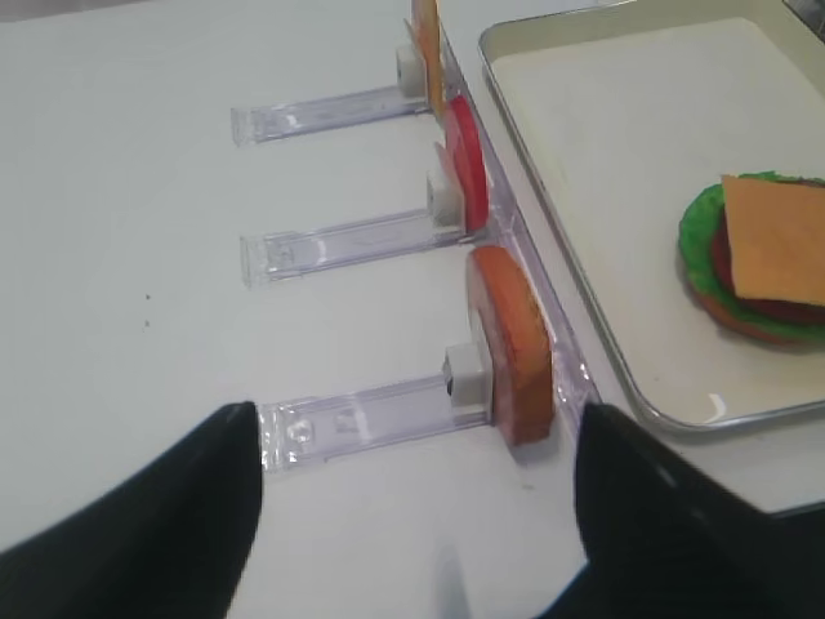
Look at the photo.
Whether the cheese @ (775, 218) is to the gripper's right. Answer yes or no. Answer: yes
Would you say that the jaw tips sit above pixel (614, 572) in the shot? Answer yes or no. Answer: yes
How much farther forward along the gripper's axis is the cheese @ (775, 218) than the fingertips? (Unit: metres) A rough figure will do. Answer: 0.23 m
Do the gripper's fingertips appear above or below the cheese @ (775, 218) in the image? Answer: below
